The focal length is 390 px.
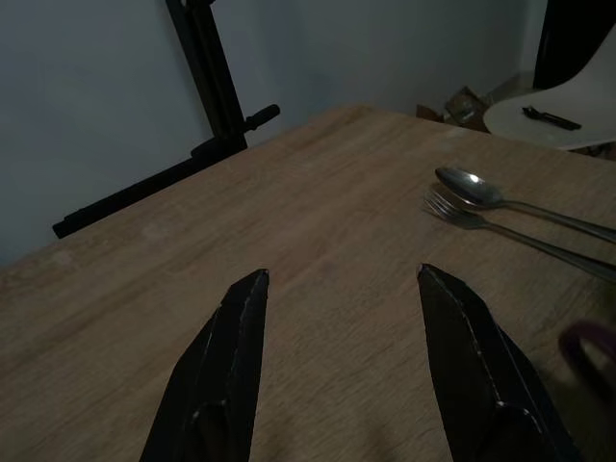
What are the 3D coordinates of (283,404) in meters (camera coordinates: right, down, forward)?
(-0.016, 0.106, 0.233)

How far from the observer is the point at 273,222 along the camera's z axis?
15.25 inches

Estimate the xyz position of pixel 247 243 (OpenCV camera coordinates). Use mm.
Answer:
(-58, 16, 367)

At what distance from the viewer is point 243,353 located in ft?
0.258

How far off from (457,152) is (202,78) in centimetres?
59.2

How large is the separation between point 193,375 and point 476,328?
5.6cm

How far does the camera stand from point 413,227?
0.346m

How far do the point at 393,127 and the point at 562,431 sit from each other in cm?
48.9

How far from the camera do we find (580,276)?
27.2 cm

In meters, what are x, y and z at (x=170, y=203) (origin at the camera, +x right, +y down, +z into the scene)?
(-0.159, -0.026, 0.450)

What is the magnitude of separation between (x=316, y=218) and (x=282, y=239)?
0.132 ft

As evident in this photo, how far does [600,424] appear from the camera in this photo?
19.7 centimetres

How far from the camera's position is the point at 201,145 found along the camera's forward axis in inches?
33.47

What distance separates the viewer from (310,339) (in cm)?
26.8

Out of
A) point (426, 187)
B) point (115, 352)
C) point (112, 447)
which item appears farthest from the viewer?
point (426, 187)

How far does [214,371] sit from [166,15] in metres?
0.984

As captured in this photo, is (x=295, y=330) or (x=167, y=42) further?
(x=167, y=42)

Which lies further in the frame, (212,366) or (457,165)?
(457,165)

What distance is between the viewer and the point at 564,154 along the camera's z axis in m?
0.402

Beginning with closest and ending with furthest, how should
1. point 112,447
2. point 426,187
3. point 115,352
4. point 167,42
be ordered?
1. point 112,447
2. point 115,352
3. point 426,187
4. point 167,42

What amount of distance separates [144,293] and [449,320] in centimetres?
30.2

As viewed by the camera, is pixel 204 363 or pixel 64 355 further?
pixel 64 355

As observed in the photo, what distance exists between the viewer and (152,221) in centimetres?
42.6
